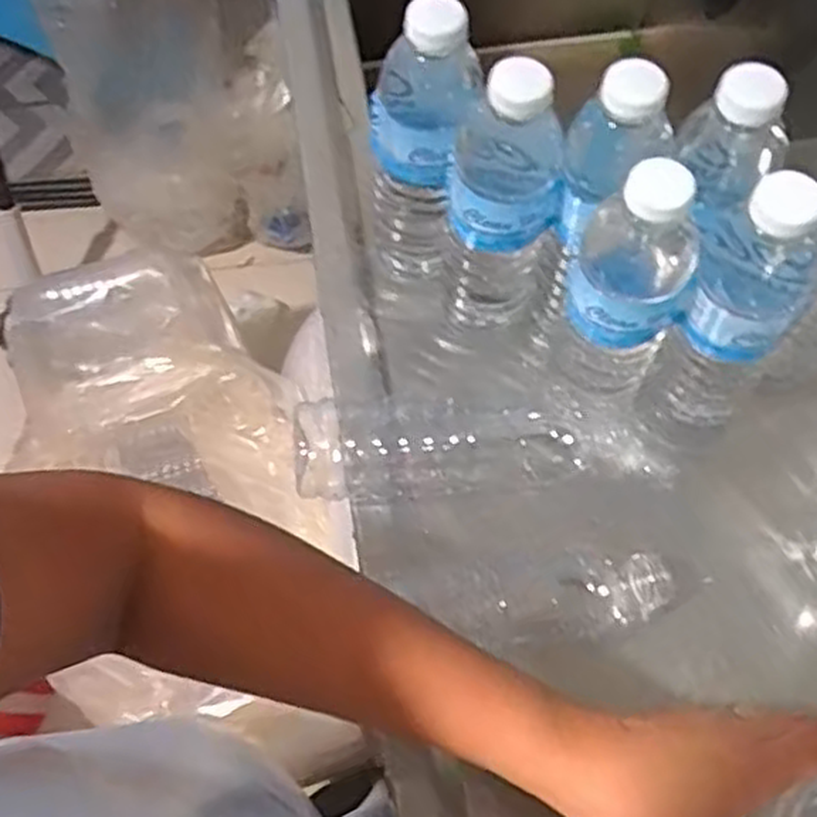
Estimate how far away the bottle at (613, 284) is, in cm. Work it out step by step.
Opposite edges: (675, 159), (576, 413)
True size ≈ 15.5 cm
Size in the image = √((675 - 576)² + (413 - 159)²) = 273 px
Focal length ≈ 870 px
Depth = focal length × true size / size in the image = 870 × 15.5 / 273 = 49.4 cm
